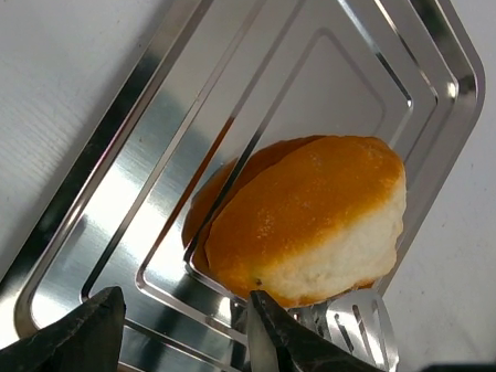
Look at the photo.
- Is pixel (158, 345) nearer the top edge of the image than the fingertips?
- No.
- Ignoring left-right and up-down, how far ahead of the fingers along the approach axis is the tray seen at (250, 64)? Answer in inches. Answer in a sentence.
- Projected onto the approach axis, the distance from the fingertips to the tray seen at (250, 64) comes to 6.5 inches.
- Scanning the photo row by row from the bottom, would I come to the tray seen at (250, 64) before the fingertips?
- No.
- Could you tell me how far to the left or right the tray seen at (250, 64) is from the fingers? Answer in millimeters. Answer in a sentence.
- Measured sideways from the fingers, the position of the tray seen at (250, 64) is 34 millimeters right.
